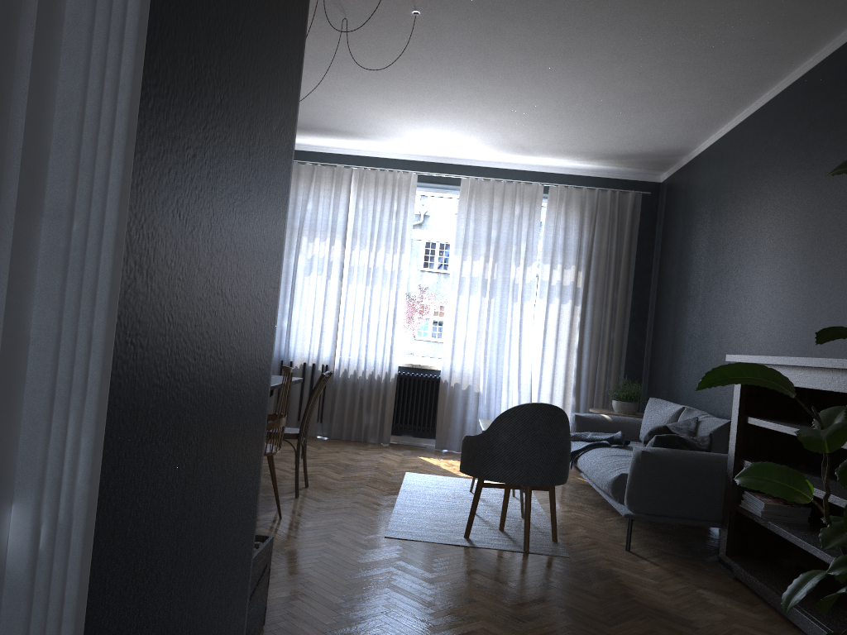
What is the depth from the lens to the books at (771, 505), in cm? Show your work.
Opposite edges: (742, 499), (809, 513)
Physical span across the view ≈ 34.9 cm
Span in the image = √((809 − 742)² + (513 − 499)²) = 68 px
Focal length ≈ 730 px
Depth = focal length × physical span / span in the image = 730 × 34.9 / 68 = 374.7 cm
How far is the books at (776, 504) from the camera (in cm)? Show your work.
Opposite edges: (742, 498), (809, 513)
Physical span across the view ≈ 35.1 cm
Span in the image = √((809 − 742)² + (513 − 498)²) = 69 px
Depth = focal length × physical span / span in the image = 730 × 35.1 / 69 = 371.3 cm
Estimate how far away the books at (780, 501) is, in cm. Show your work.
Opposite edges: (743, 494), (809, 509)
Physical span across the view ≈ 34.3 cm
Span in the image = √((809 − 743)² + (509 − 494)²) = 68 px
Depth = focal length × physical span / span in the image = 730 × 34.3 / 68 = 368.2 cm
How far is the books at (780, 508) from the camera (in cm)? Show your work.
Opposite edges: (741, 504), (810, 512)
Physical span across the view ≈ 35.1 cm
Span in the image = √((810 − 741)² + (512 − 504)²) = 69 px
Depth = focal length × physical span / span in the image = 730 × 35.1 / 69 = 371.3 cm
